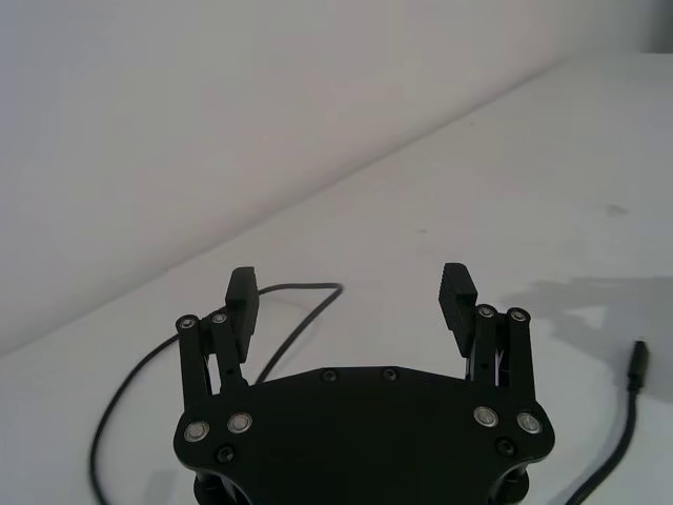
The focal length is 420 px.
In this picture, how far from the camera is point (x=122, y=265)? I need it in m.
Approximately 0.486 meters
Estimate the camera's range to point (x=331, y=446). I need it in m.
Approximately 0.103 meters
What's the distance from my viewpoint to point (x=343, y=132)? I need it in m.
Approximately 0.605 meters
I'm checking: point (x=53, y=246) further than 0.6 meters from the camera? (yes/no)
No
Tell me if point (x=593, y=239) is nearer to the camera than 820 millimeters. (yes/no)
Yes
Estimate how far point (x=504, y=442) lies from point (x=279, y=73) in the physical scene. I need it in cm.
Approximately 50.9 centimeters
